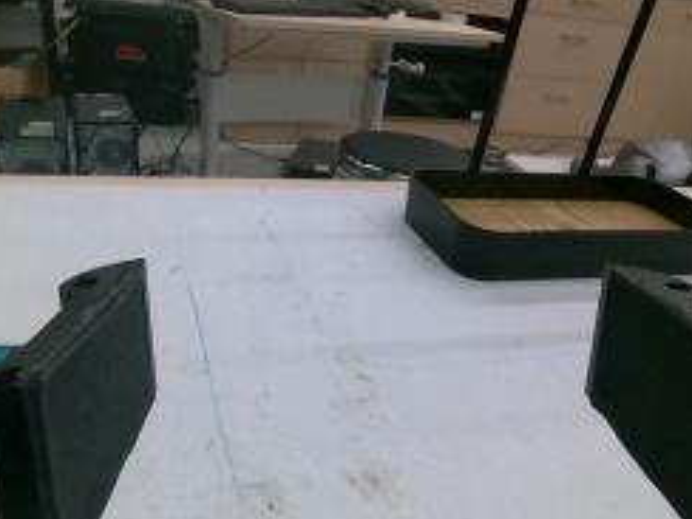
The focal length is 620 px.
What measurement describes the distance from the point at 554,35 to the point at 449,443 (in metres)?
2.894

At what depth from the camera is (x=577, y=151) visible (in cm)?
306.5

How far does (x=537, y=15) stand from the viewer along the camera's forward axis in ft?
8.887

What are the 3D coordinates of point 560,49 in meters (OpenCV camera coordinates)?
(0.952, -0.938, 2.815)

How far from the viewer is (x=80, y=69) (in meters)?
2.459

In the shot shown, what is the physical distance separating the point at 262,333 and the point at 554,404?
0.408 ft

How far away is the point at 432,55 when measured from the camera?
2744 millimetres

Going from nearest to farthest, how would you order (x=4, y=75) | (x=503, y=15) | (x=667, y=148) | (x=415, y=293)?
(x=415, y=293), (x=4, y=75), (x=667, y=148), (x=503, y=15)

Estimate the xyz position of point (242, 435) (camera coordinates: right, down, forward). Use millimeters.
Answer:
(-36, 61, 211)

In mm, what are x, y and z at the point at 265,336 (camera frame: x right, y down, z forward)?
(-36, 33, 266)

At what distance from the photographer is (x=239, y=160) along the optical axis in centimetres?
239.0

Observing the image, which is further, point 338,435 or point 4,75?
point 4,75

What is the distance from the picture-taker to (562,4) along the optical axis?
107.11 inches

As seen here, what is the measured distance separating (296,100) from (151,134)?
0.836 m

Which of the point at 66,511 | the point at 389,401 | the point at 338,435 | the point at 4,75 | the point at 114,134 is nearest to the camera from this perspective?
the point at 66,511

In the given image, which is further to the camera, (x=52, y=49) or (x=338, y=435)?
(x=52, y=49)

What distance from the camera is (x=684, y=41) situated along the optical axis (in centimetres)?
297.8

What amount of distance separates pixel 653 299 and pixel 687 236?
32.4 cm

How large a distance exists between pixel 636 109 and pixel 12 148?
2819 millimetres

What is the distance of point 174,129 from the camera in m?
2.621

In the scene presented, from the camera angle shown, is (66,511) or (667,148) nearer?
(66,511)

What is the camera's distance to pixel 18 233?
1.036 ft

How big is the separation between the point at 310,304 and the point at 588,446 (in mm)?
133
